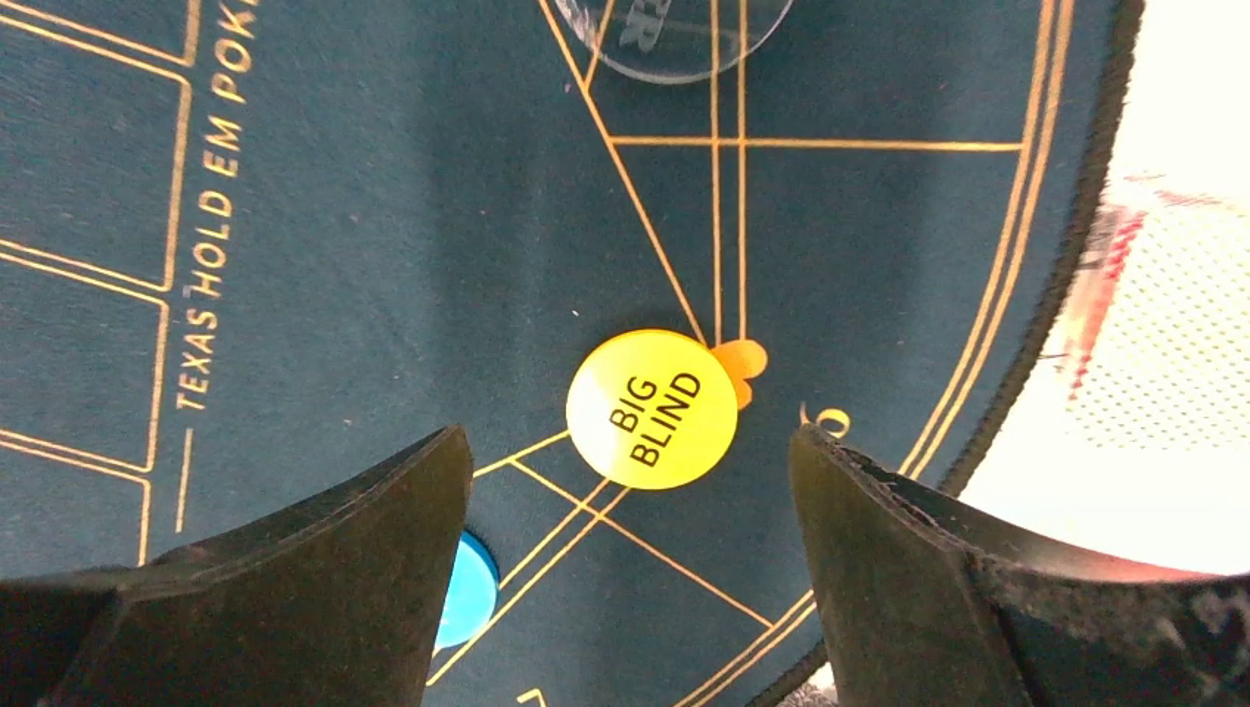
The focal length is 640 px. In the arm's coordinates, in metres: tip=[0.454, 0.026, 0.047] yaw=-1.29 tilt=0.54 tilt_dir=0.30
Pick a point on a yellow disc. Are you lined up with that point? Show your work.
Yellow disc: at (653, 398)
Where the gripper would land: (630, 380)
Error right in the picture ≈ 0.007 m
Error up in the picture ≈ -0.005 m
Picture right, in the arm's axes = (cos(yaw), sin(yaw)) = (cos(-1.29), sin(-1.29)) = (0.277, -0.961)
Picture up, in the arm's axes = (-sin(yaw), cos(yaw)) = (0.961, 0.277)
Move = error right × picture right + error up × picture up = 0.007 × (0.277, -0.961) + (-0.005) × (0.961, 0.277) = (-0.003, -0.008) m
Target = tip + move = (0.454, 0.026) + (-0.003, -0.008) = (0.451, 0.018) m
Length of the move = √((-0.003)² + (-0.008)²) = 0.009 m
Lined up (within 0.02 m)? 0.009 < 0.02, so yes
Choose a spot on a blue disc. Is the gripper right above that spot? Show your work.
Blue disc: at (475, 573)
Where the gripper would land: (630, 380)
Error right in the picture ≈ -0.051 m
Error up in the picture ≈ -0.069 m
Picture right, in the arm's axes = (cos(yaw), sin(yaw)) = (cos(-1.29), sin(-1.29)) = (0.277, -0.961)
Picture up, in the arm's axes = (-sin(yaw), cos(yaw)) = (0.961, 0.277)
Move = error right × picture right + error up × picture up = -0.051 × (0.277, -0.961) + (-0.069) × (0.961, 0.277) = (-0.080, 0.030) m
Target = tip + move = (0.454, 0.026) + (-0.080, 0.030) = (0.374, 0.056) m
Length of the move = √((-0.080)² + 0.030²) = 0.085 m
Lined up (within 0.02 m)? 0.085 ≥ 0.02, so no
